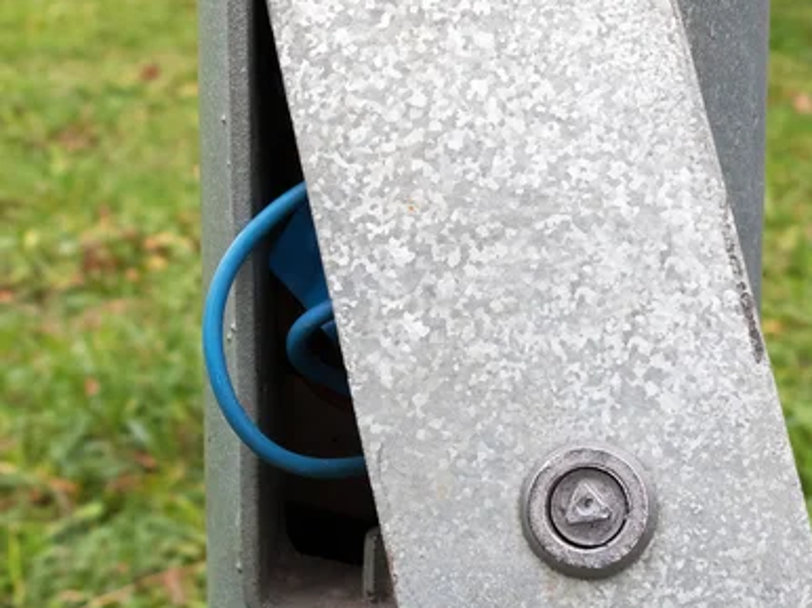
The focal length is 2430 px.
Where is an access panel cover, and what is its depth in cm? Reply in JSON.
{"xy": [537, 268], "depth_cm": 58.7}
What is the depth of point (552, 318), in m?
0.585
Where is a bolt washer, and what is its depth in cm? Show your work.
Position in the image: (590, 512)
Edge pixels: (522, 505), (655, 518)
Size in pixels = √((655 − 522)² + (518 − 505)²) = 134 px
Real size ≈ 3.2 cm
Distance = focal length × real size ÷ size in pixels = 2430 × 3.2 ÷ 134 = 58.0 cm
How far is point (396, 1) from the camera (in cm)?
60.4
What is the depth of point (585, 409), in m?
0.582
